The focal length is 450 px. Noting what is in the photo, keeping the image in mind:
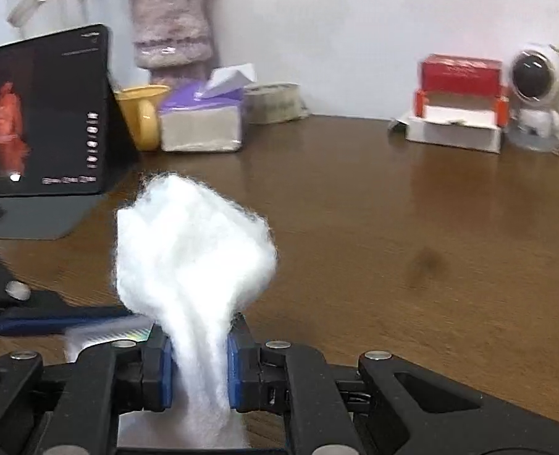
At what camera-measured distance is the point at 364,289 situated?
0.957ft

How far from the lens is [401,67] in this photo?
0.634 metres

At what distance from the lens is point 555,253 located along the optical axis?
0.309 m

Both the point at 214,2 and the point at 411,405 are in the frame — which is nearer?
the point at 411,405

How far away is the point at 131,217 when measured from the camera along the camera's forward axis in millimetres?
141

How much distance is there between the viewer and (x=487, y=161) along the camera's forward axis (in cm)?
48.6

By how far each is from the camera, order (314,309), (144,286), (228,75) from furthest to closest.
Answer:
(228,75)
(314,309)
(144,286)

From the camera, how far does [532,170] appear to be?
1.493 feet

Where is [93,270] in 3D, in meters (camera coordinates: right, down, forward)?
(-0.139, 0.033, 0.326)

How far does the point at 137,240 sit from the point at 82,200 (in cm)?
35.6

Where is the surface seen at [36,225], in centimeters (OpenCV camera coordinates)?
(-23.3, 0.0, 39.9)

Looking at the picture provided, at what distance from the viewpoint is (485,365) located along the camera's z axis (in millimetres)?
220

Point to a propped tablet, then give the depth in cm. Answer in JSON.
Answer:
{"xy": [21, 115], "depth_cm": 46.1}

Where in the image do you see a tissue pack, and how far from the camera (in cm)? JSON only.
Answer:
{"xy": [204, 118], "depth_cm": 53.9}

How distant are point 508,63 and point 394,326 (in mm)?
475

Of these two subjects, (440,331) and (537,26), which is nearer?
(440,331)

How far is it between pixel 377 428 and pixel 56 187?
0.469 m

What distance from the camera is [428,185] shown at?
437 mm

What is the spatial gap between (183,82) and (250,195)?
368mm
